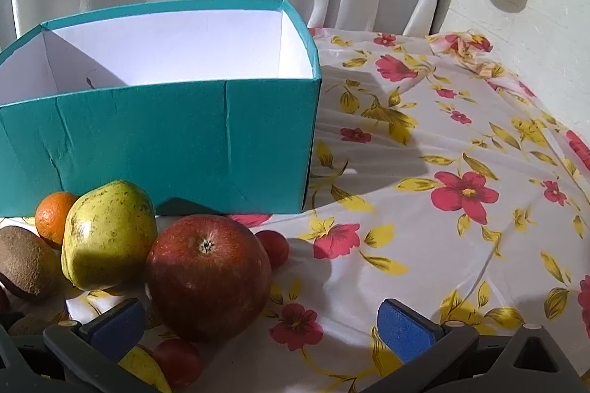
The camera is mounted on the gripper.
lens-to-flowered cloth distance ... 29 cm.
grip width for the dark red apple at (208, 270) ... 7 cm.
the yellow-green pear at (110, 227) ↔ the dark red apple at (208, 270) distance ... 6 cm.
